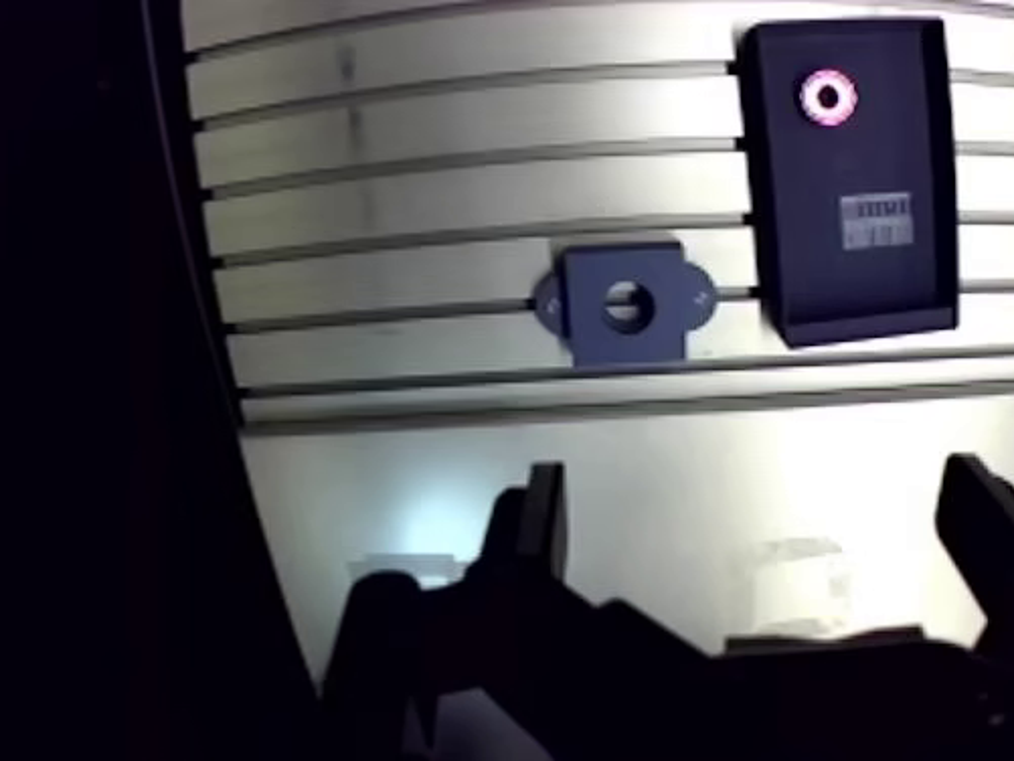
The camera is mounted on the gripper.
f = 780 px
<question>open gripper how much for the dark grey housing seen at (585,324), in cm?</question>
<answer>~8.0 cm</answer>
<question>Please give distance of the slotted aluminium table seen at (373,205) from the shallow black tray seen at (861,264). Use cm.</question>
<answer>~32.8 cm</answer>
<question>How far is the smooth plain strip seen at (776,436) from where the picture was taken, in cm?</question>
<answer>~54.2 cm</answer>
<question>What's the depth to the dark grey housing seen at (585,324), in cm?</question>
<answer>~49.5 cm</answer>
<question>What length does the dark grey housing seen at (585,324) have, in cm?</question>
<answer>~12.2 cm</answer>
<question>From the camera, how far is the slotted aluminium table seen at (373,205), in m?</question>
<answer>~0.488 m</answer>
